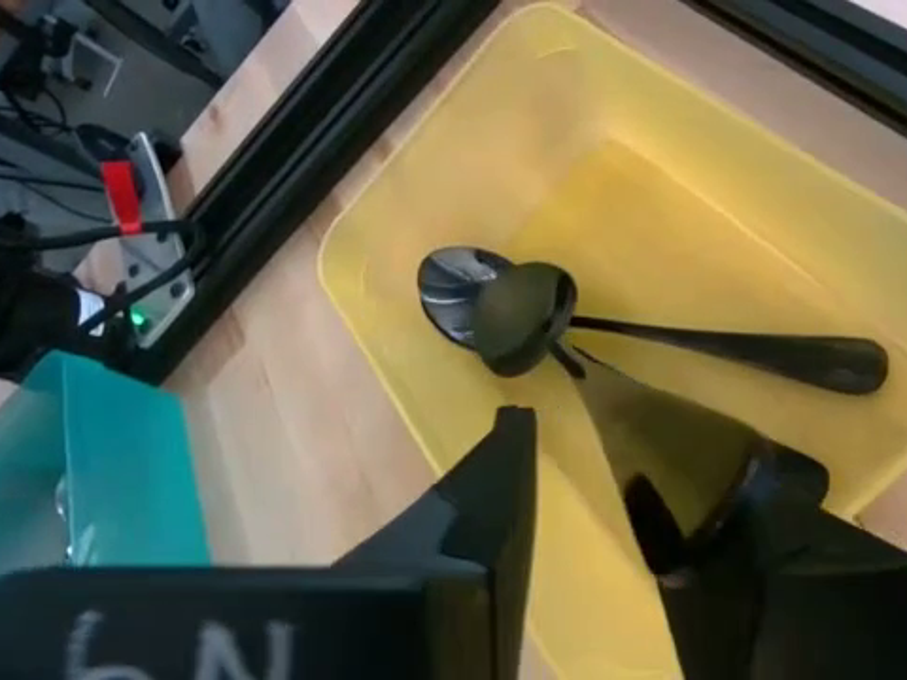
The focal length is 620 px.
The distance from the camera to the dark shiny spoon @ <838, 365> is eighteen centimetres.
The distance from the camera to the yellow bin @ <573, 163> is twenty-six centimetres.
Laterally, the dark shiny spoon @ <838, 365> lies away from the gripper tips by eight centimetres to the right.
